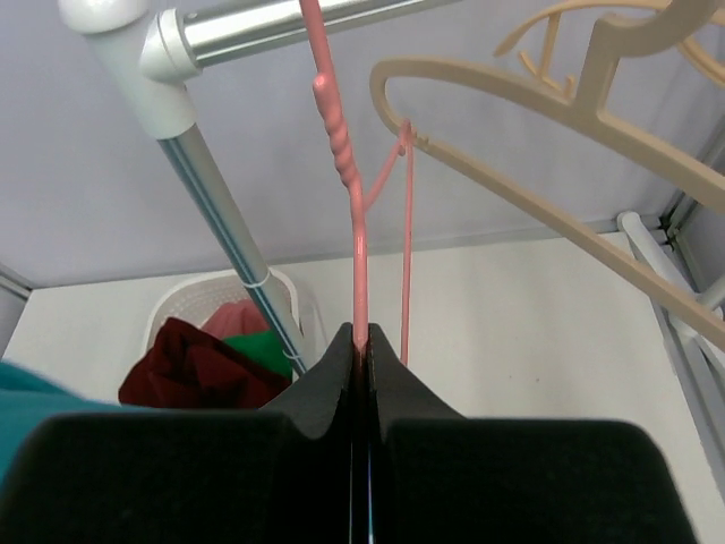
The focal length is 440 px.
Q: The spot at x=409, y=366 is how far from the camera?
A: I'd say 65.0cm.
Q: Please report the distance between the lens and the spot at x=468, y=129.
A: Close to 56.2cm.
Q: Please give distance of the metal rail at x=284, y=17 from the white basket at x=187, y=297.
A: Estimated: 61.9cm.
